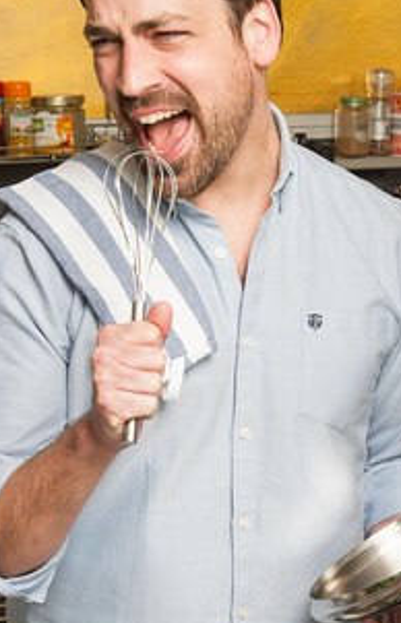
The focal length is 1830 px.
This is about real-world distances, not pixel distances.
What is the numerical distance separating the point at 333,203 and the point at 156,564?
44 centimetres

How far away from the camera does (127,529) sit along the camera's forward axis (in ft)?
5.81

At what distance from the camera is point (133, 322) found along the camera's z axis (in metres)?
1.43

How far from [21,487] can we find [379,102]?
1776 millimetres

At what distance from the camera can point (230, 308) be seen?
6.04 feet

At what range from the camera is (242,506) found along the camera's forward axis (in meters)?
1.79

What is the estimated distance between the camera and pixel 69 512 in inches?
62.7

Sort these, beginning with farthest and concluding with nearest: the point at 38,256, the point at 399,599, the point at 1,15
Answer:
the point at 1,15
the point at 38,256
the point at 399,599

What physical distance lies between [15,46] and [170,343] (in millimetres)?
1456

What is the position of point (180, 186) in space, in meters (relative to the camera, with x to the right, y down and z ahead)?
(-0.02, -0.12, 1.78)

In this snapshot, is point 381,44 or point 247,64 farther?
point 381,44

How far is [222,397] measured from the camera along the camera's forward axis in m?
1.81

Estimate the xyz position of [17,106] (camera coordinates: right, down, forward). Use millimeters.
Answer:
(-298, -334, 3020)

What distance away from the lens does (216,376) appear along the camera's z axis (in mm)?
1814

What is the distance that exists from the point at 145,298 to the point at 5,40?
144 centimetres

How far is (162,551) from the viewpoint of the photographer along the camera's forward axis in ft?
5.80

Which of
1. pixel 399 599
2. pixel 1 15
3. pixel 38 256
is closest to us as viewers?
pixel 399 599

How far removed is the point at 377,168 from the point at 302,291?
4.57 ft

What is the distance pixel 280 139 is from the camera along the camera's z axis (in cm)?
193

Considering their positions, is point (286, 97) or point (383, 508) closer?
point (383, 508)

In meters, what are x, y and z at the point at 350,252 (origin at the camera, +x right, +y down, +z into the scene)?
(0.16, -0.06, 1.93)

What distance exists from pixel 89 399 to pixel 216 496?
161 millimetres

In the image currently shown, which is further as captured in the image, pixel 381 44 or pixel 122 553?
pixel 381 44
